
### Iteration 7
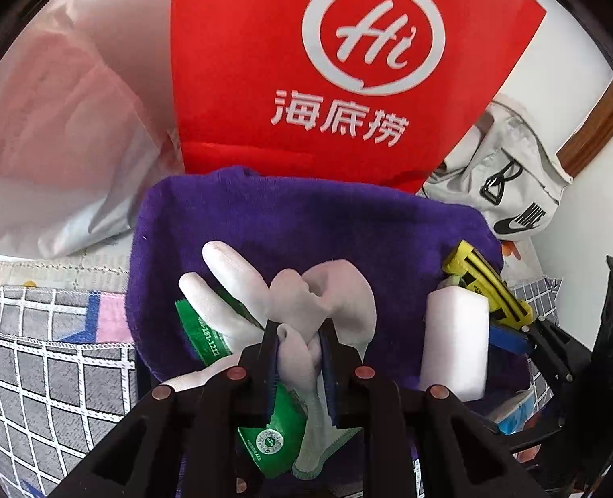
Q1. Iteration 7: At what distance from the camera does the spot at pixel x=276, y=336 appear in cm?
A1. 9.8cm.

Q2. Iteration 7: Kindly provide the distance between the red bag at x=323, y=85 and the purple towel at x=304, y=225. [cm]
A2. 10.9cm.


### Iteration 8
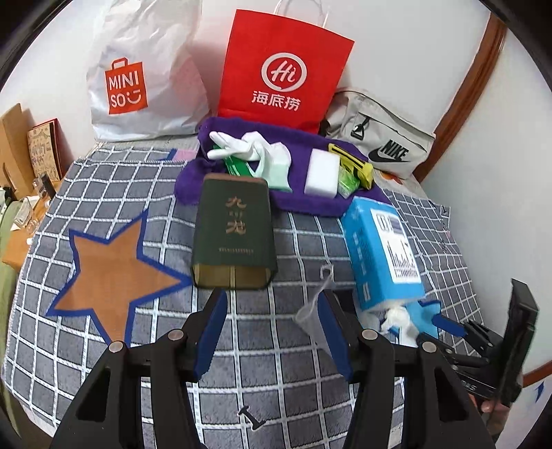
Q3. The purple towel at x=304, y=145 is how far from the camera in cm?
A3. 42.8cm.

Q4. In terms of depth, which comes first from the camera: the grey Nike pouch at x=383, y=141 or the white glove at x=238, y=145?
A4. The white glove.


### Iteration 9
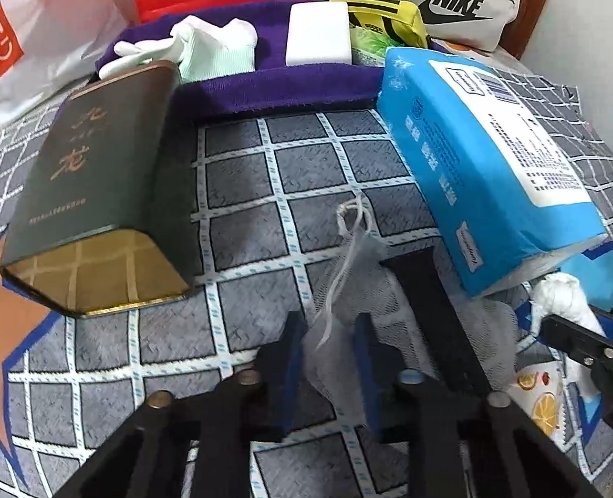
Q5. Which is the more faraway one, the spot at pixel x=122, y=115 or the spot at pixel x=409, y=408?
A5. The spot at pixel x=122, y=115.

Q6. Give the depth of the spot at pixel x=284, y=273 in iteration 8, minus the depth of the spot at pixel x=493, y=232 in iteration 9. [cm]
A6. 15.3cm.


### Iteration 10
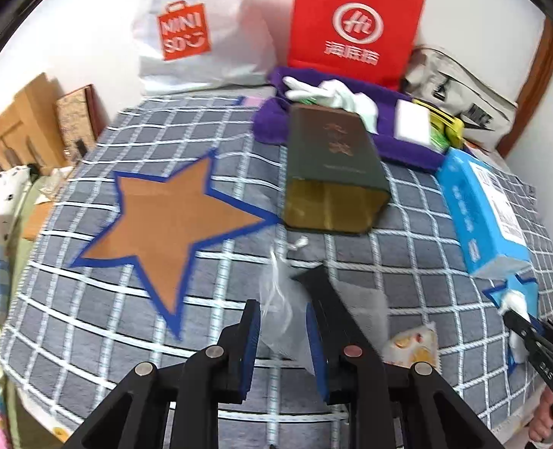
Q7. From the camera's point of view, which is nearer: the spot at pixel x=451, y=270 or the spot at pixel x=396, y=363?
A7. The spot at pixel x=396, y=363.

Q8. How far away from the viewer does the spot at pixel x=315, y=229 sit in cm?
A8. 20.2cm.

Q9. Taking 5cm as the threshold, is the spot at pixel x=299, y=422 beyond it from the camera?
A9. Yes.

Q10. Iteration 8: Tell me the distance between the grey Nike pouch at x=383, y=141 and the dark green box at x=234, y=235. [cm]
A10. 44.7cm.

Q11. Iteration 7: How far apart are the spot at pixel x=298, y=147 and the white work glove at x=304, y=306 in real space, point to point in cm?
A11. 11.6cm.

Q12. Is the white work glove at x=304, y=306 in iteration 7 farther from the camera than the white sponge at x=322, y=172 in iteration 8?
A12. No.

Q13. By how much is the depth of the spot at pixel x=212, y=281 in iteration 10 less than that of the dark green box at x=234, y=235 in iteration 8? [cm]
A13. 2.6cm.

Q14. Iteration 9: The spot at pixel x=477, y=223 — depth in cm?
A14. 11.5cm.

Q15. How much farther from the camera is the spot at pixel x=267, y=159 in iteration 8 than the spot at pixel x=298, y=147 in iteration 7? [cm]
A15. 15.0cm.

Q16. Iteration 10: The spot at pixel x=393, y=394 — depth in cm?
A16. 5.6cm.

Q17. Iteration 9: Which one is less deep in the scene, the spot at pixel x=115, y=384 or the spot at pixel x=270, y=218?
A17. The spot at pixel x=115, y=384.

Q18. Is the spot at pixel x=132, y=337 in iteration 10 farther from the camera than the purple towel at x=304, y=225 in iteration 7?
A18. No.

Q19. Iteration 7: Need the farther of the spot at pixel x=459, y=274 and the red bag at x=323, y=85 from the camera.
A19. The spot at pixel x=459, y=274.

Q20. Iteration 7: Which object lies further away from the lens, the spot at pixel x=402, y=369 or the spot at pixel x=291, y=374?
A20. The spot at pixel x=402, y=369.

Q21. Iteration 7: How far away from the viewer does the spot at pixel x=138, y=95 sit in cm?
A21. 12.1cm.

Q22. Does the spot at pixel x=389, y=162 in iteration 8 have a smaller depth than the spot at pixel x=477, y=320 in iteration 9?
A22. No.

